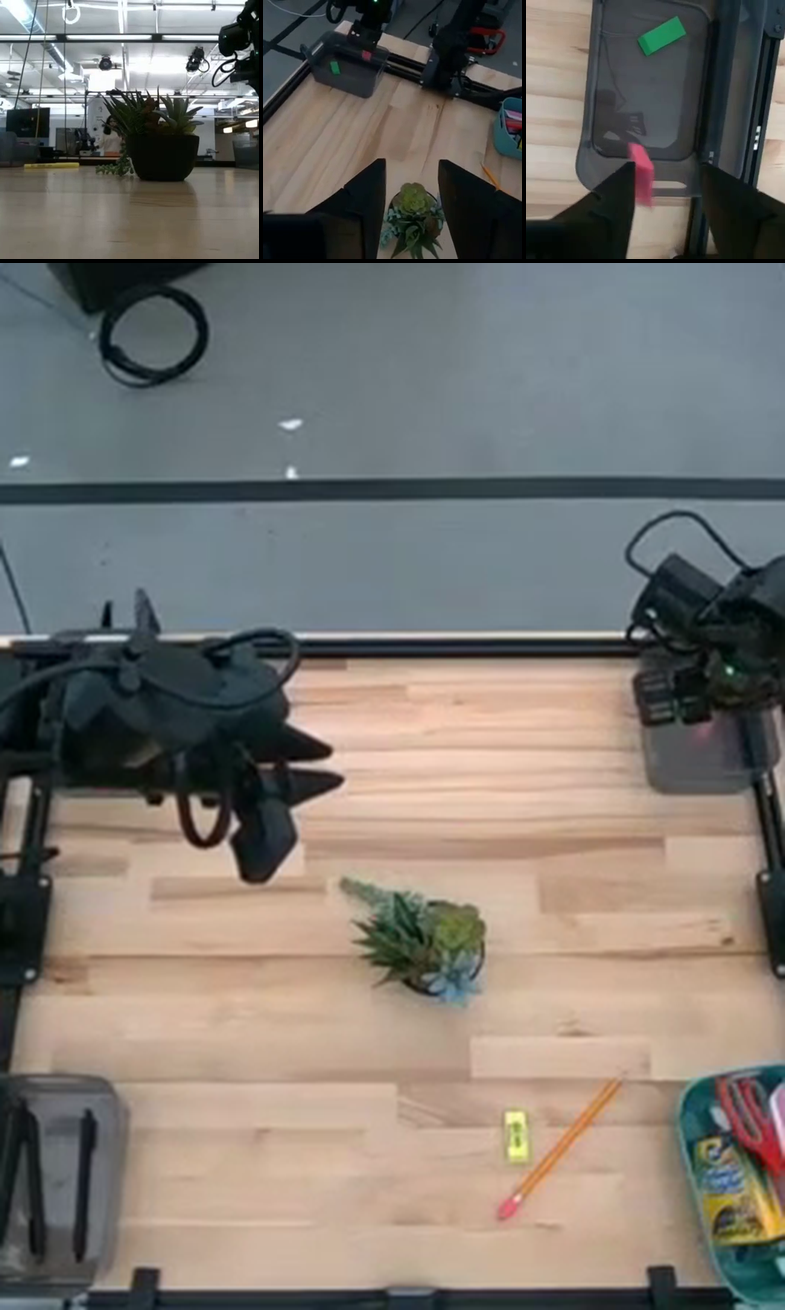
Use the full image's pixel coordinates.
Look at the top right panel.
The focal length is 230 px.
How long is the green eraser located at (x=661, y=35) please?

Approx. 5.2 centimetres

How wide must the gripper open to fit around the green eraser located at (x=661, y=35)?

Approx. 2.1 centimetres

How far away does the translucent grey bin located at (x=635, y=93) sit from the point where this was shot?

Approx. 24.9 centimetres

